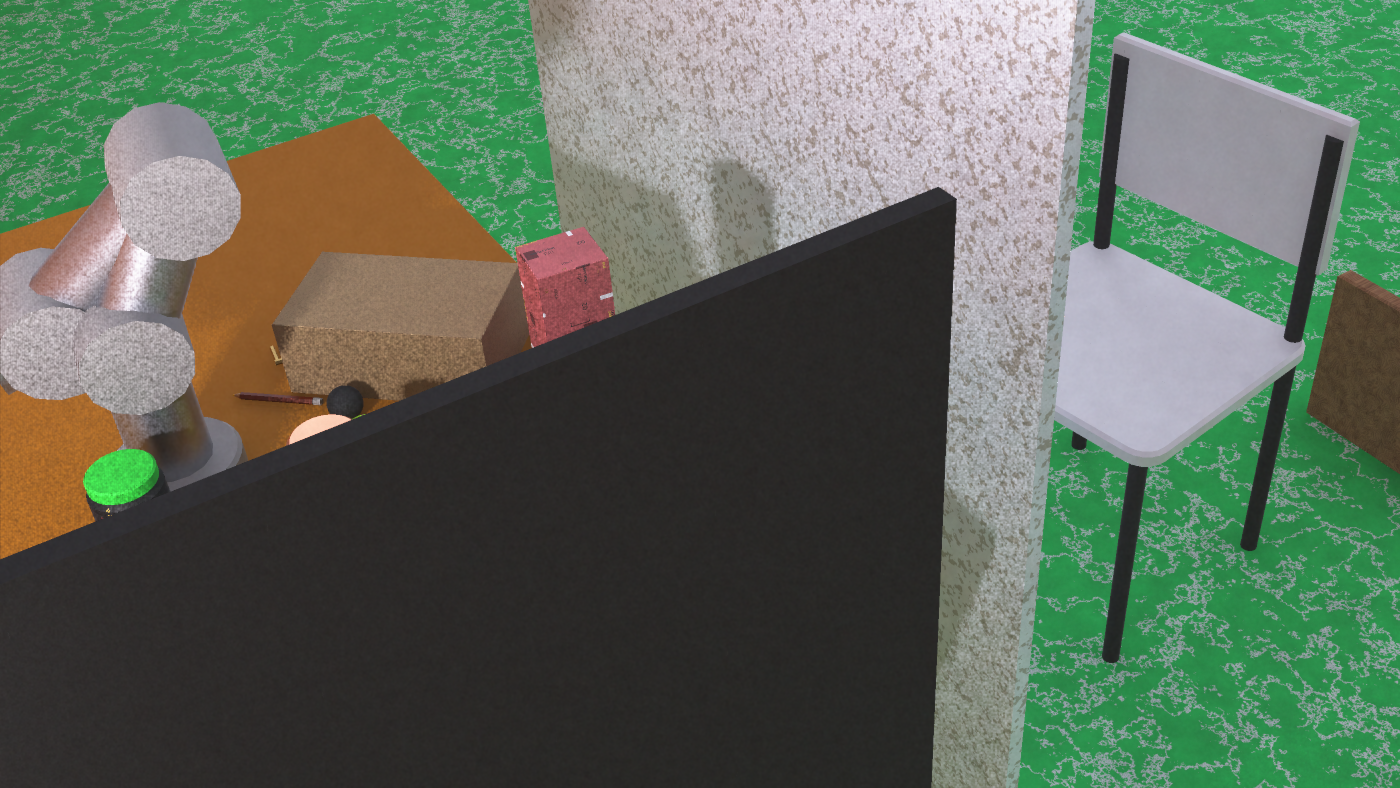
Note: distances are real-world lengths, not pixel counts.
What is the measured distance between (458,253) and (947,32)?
2.516 feet

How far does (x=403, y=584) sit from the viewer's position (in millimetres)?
980

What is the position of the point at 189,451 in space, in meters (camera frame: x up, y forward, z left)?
(-0.059, 1.598, 0.525)

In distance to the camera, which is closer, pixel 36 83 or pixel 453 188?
pixel 453 188

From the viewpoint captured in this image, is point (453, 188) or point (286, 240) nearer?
point (286, 240)

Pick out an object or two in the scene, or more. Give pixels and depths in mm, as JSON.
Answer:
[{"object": "box", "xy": [398, 323], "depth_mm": 1693}]

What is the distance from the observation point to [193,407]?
1.590 meters

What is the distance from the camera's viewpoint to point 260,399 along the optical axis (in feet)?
5.755

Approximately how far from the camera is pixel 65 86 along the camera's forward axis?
177.22 inches

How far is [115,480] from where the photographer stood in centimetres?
146.3

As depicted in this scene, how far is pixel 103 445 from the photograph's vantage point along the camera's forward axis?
1715 millimetres

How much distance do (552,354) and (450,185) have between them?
10.013ft

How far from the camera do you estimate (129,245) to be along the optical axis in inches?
57.26

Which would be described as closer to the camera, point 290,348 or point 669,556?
point 669,556

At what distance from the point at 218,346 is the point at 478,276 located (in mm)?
344

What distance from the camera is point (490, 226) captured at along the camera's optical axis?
375.3 cm

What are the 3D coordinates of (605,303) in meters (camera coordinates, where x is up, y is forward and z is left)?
(0.095, 1.627, 0.099)

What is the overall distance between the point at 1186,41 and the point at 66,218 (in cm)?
315.8
